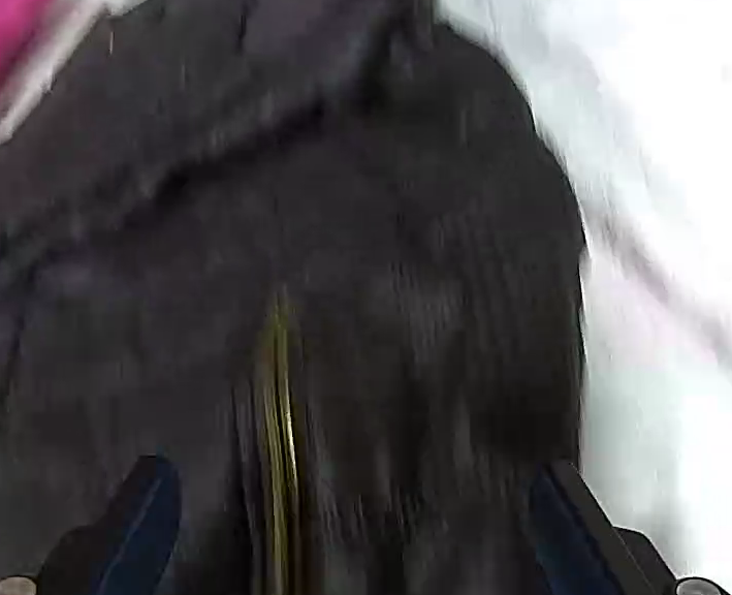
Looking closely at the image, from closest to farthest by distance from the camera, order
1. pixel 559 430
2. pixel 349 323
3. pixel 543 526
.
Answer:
1. pixel 543 526
2. pixel 559 430
3. pixel 349 323

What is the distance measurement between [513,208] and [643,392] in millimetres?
65

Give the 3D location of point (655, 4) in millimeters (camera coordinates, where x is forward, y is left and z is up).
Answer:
(237, -128, 128)

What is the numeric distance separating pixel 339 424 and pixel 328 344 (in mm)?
27

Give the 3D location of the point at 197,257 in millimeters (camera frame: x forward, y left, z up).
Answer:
(247, 67, 16)

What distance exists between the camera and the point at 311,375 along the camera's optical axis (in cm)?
17.6

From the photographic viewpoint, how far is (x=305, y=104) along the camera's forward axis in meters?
0.238

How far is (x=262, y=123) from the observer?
246mm

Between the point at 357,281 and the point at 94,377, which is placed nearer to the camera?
the point at 357,281

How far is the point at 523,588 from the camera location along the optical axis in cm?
13.4

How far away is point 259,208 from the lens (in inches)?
9.79

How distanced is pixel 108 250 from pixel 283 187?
3.86 inches

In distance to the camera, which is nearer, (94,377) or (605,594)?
(605,594)

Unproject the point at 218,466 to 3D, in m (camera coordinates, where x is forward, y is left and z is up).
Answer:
(0.173, 0.042, -0.048)

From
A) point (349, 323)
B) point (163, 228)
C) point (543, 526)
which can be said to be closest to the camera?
point (543, 526)

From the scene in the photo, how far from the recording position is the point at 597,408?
159mm

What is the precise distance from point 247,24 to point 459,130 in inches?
4.61

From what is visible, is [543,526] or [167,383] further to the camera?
[167,383]

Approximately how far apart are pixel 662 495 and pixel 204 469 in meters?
0.125

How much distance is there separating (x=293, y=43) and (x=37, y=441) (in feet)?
0.618

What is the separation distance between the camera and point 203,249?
24.9 cm

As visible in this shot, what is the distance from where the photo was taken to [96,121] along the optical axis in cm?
30.4

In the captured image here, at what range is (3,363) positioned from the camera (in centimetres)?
26.7
